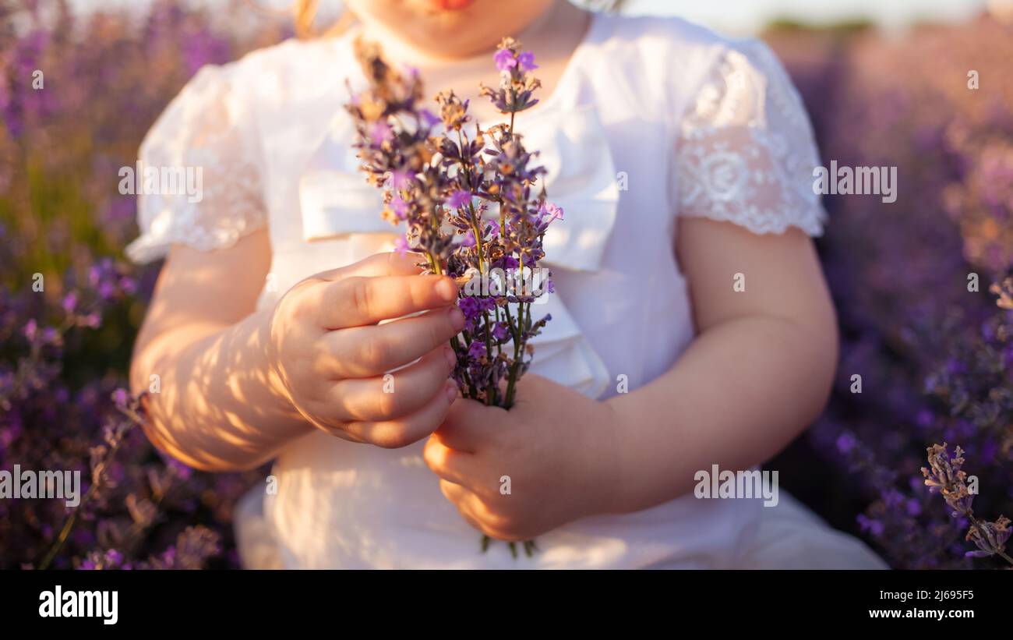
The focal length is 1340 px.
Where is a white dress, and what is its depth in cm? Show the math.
Pixel: (604, 263)
Edge pixels: (132, 258), (817, 233)
Size in the image = √((817 − 132)² + (258 − 233)²) = 685 px
Real size ≈ 30.8 cm
Depth = focal length × real size / size in the image = 1340 × 30.8 / 685 = 60.3 cm
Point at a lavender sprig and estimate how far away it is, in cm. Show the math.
Pixel: (464, 207)
Edge pixels: (375, 46), (533, 548)
Size in the image = √((533 − 375)² + (548 − 46)²) = 526 px
Real size ≈ 16.9 cm
Depth = focal length × real size / size in the image = 1340 × 16.9 / 526 = 43.1 cm
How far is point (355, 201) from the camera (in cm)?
57.2
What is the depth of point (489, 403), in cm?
49.4
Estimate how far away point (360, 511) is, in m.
0.592
